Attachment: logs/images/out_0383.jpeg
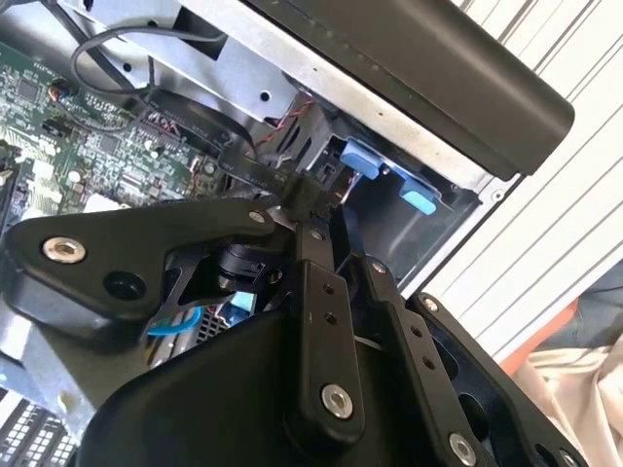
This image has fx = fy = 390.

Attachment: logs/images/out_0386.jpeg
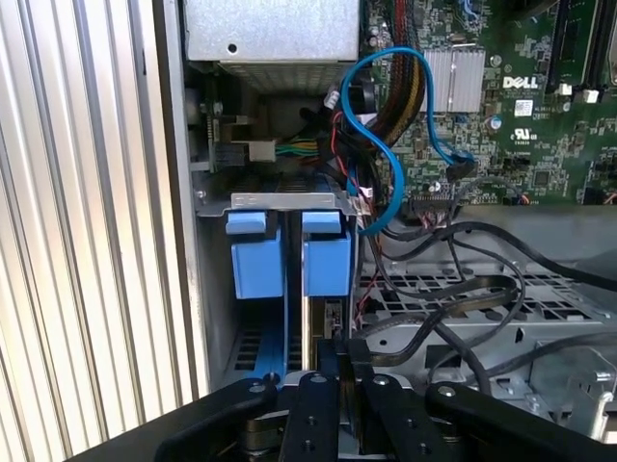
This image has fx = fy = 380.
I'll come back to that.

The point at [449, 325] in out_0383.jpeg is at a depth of 11 centimeters.
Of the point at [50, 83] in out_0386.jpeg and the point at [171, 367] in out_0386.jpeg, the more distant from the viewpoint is the point at [171, 367] in out_0386.jpeg.
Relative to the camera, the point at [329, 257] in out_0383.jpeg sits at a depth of 12 centimeters.
